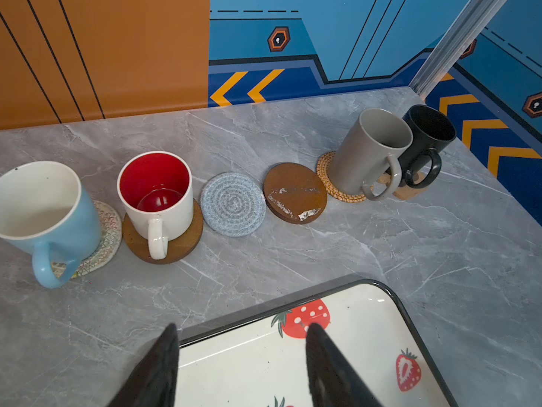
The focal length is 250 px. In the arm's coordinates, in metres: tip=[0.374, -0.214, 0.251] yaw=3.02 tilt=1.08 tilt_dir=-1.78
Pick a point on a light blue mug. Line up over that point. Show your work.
Light blue mug: pixel (38, 212)
Going straight down, the gripper lands at: (209, 369)
Offset right in the picture: about -0.212 m
Offset up in the picture: about 0.144 m
Picture right, in the arm's axes = (cos(yaw), sin(yaw)) = (cos(3.02), sin(3.02)) = (-0.993, 0.121)
Picture up, in the arm's axes = (-sin(yaw), cos(yaw)) = (-0.121, -0.993)
Move = offset right * picture right + offset up * picture up = -0.212 * (-0.993, 0.121) + 0.144 * (-0.121, -0.993) = (0.193, -0.169) m
Target = tip + move = (0.374, -0.214) + (0.193, -0.169) = (0.567, -0.383) m
Length of the move = sqrt(0.193^2 + (-0.169)^2) = 0.257 m
Already lined up (within 0.02 m)? 0.257 >= 0.02, so no
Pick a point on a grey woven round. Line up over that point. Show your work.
Grey woven round: pixel (232, 204)
Going straight down, the gripper lands at: (209, 369)
Offset right in the picture: about 0.021 m
Offset up in the picture: about 0.204 m
Picture right, in the arm's axes = (cos(yaw), sin(yaw)) = (cos(3.02), sin(3.02)) = (-0.993, 0.121)
Picture up, in the arm's axes = (-sin(yaw), cos(yaw)) = (-0.121, -0.993)
Move = offset right * picture right + offset up * picture up = 0.021 * (-0.993, 0.121) + 0.204 * (-0.121, -0.993) = (-0.046, -0.200) m
Target = tip + move = (0.374, -0.214) + (-0.046, -0.200) = (0.328, -0.414) m
Length of the move = sqrt((-0.046)^2 + (-0.200)^2) = 0.205 m
Already lined up (within 0.02 m)? 0.205 >= 0.02, so no
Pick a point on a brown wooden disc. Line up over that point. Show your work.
Brown wooden disc: pixel (183, 244)
Going straight down, the gripper lands at: (209, 369)
Offset right in the picture: about -0.046 m
Offset up in the picture: about 0.135 m
Picture right, in the arm's axes = (cos(yaw), sin(yaw)) = (cos(3.02), sin(3.02)) = (-0.993, 0.121)
Picture up, in the arm's axes = (-sin(yaw), cos(yaw)) = (-0.121, -0.993)
Move = offset right * picture right + offset up * picture up = -0.046 * (-0.993, 0.121) + 0.135 * (-0.121, -0.993) = (0.029, -0.140) m
Target = tip + move = (0.374, -0.214) + (0.029, -0.140) = (0.403, -0.354) m
Length of the move = sqrt(0.029^2 + (-0.140)^2) = 0.143 m
Already lined up (within 0.02 m)? 0.143 >= 0.02, so no
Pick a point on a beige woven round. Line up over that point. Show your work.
Beige woven round: pixel (106, 228)
Going straight down, the gripper lands at: (209, 369)
Offset right in the picture: about -0.153 m
Offset up in the picture: about 0.155 m
Picture right, in the arm's axes = (cos(yaw), sin(yaw)) = (cos(3.02), sin(3.02)) = (-0.993, 0.121)
Picture up, in the arm's axes = (-sin(yaw), cos(yaw)) = (-0.121, -0.993)
Move = offset right * picture right + offset up * picture up = -0.153 * (-0.993, 0.121) + 0.155 * (-0.121, -0.993) = (0.133, -0.172) m
Target = tip + move = (0.374, -0.214) + (0.133, -0.172) = (0.507, -0.386) m
Length of the move = sqrt(0.133^2 + (-0.172)^2) = 0.217 m
Already lined up (within 0.02 m)? 0.217 >= 0.02, so no
